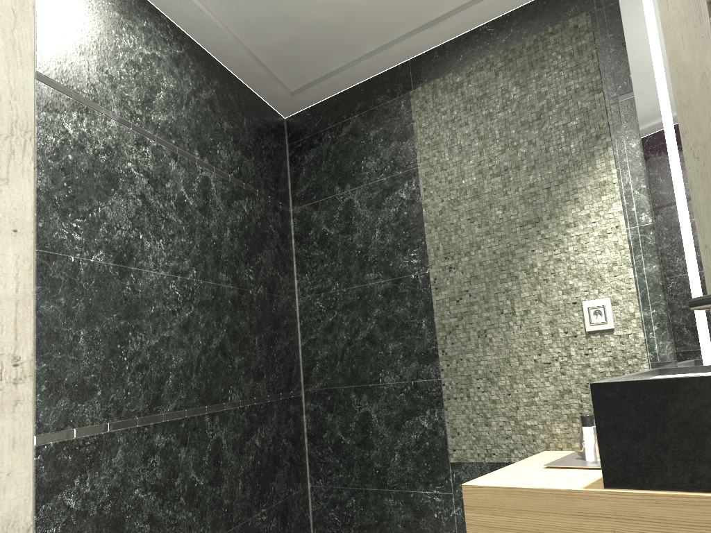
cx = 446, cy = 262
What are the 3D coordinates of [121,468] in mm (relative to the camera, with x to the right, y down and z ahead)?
(-1110, 705, 2073)

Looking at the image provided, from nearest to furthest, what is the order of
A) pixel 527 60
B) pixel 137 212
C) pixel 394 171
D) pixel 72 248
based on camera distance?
pixel 72 248 < pixel 137 212 < pixel 527 60 < pixel 394 171

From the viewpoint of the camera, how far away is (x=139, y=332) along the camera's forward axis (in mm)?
2249

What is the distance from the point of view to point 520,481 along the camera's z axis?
2100 mm

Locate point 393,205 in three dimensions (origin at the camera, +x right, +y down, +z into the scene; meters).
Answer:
(-0.29, -0.31, 3.30)

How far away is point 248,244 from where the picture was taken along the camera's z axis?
3185 mm

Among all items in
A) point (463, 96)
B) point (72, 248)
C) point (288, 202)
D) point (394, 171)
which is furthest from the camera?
point (288, 202)

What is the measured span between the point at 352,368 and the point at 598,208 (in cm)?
165

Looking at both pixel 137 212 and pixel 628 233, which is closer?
pixel 137 212

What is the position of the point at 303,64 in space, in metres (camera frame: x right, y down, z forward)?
(-0.78, -1.08, 3.31)

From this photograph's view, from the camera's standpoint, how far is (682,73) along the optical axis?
115 cm

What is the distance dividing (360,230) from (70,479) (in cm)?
191

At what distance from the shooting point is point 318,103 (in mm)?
3722

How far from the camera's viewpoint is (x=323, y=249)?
3609 mm

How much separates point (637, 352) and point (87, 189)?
2132 mm

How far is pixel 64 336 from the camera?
1.90 metres

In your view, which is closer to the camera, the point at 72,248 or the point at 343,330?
the point at 72,248

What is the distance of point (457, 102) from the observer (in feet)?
10.1

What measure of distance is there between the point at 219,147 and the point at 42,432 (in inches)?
64.7

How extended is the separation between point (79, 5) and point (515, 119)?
1800 millimetres

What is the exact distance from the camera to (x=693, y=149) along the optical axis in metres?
1.13

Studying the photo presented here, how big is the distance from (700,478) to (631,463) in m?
0.20
